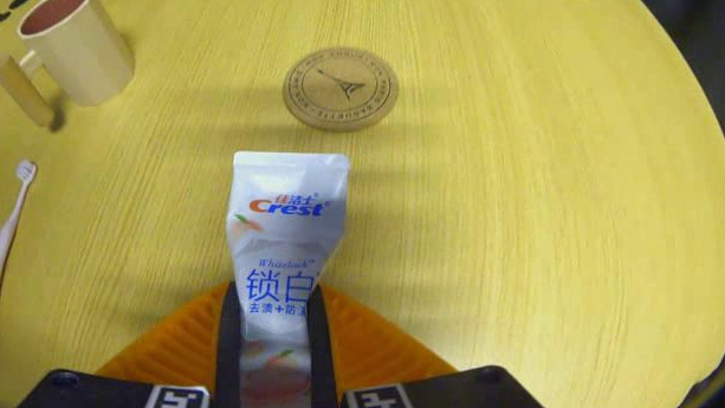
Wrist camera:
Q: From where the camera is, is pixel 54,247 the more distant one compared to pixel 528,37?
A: No
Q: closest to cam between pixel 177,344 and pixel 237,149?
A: Pixel 177,344
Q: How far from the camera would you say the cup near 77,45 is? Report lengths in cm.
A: 21.0 cm
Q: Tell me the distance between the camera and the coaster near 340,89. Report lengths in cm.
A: 28.6 cm
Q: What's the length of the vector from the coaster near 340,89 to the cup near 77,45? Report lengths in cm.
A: 22.1 cm
